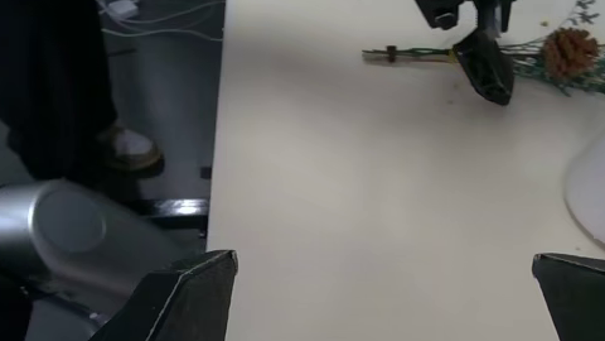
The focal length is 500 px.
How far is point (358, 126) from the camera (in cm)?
35.5
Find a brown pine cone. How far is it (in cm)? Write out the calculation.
Position in the image: (569, 48)
Edge pixels: (542, 54), (596, 54)
Size in the image = 596 − 542 = 54 px
Physical size ≈ 4.1 cm
Distance = focal length × physical size ÷ size in the image = 500 × 4.1 ÷ 54 = 38.0 cm
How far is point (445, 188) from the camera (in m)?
0.34
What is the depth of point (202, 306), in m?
0.08
